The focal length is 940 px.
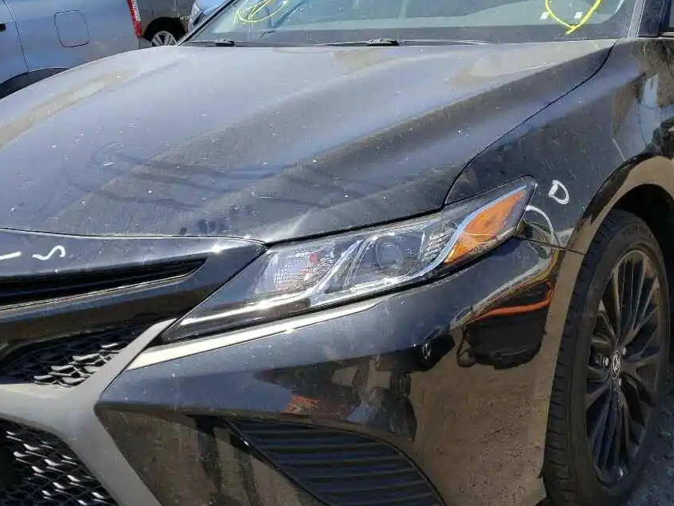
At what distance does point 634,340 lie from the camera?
7.46ft

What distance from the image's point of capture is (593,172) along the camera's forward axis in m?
1.97

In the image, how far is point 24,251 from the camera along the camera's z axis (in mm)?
1806

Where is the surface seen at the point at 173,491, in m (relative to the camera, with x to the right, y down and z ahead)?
(-0.28, 0.41, 1.68)

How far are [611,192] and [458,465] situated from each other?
72cm

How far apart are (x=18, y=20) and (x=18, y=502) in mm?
3607

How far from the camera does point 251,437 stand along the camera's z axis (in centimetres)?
165

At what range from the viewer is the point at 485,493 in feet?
5.79

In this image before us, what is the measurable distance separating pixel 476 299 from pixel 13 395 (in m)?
0.86

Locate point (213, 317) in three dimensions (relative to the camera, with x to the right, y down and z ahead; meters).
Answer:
(-0.21, 0.11, 1.66)

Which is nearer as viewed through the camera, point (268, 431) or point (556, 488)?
point (268, 431)

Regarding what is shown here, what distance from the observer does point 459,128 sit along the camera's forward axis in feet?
6.28

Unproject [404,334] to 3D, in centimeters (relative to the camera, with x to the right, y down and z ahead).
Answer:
(12, 14, 161)

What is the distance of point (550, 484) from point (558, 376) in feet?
0.88

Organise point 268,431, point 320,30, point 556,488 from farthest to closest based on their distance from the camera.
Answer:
point 320,30 > point 556,488 > point 268,431

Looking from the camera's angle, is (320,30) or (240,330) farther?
(320,30)

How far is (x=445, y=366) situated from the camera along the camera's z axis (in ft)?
5.42

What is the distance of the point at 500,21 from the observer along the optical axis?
2575 millimetres

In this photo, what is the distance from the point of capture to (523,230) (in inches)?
70.4

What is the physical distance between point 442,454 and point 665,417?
1.33 metres

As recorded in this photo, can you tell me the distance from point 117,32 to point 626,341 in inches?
157

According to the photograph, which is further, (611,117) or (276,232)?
(611,117)

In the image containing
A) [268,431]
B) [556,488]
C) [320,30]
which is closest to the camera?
[268,431]
